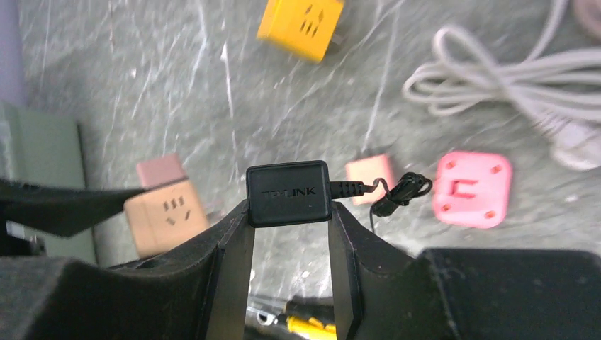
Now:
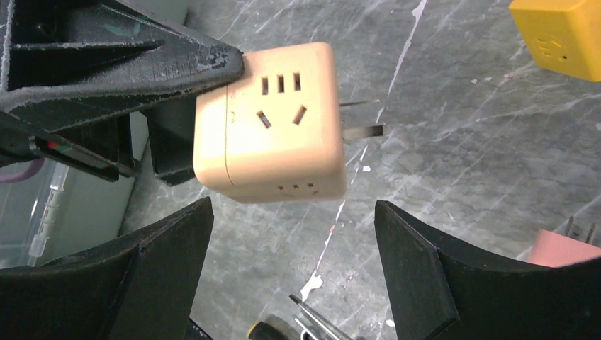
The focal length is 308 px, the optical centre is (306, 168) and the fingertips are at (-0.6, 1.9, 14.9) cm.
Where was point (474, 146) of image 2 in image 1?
[295, 128]
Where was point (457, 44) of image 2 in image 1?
[256, 66]
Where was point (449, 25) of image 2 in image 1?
[246, 55]
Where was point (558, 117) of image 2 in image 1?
[329, 86]
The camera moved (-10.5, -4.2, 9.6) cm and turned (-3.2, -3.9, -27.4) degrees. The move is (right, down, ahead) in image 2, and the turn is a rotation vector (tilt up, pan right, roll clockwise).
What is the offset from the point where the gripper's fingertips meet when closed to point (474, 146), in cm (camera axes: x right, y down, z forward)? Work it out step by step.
Same point in image 1: (295, 128)
Lens distortion: small
With the camera's turn undone = (295, 128) rotated by (3.2, 3.9, 27.4) degrees = (339, 115)
Parallax in x = 339 - 474 = -135 px
Pixels from centre = 339 - 306 = 33 px
Depth = (focal length * move right - pixels from centre * move ahead) / parallax = (308 * (-10.5) - 33 * 9.6) / (-135) = (-3234 - 316.8) / (-135) = -3550.8 / (-135) = 26.3 cm
Right of the camera ≈ 14.5 cm
Down from the camera ≈ -1.9 cm
Offset = (right, down, depth) - fingertips = (14.5, -1.9, 26.3) - (-0.6, 1.9, 14.9) = (15.1, -3.8, 11.4) cm
Between the fingers? no
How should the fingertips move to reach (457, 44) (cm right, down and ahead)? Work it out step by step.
Same point in image 1: (256, 66)
Lens distortion: small
With the camera's turn undone = (256, 66) rotated by (3.2, 3.9, 27.4) degrees = (333, 41)
Parallax in x = 333 - 457 = -124 px
Pixels from centre = 333 - 306 = 27 px
Depth = (focal length * move right - pixels from centre * move ahead) / parallax = (308 * (-10.5) - 27 * 9.6) / (-124) = (-3234 - 259.2) / (-124) = -3493.2 / (-124) = 28.2 cm
Right of the camera ≈ 13.9 cm
Down from the camera ≈ -11.4 cm
Offset = (right, down, depth) - fingertips = (13.9, -11.4, 28.2) - (-0.6, 1.9, 14.9) = (14.5, -13.3, 13.3) cm
Between the fingers? no
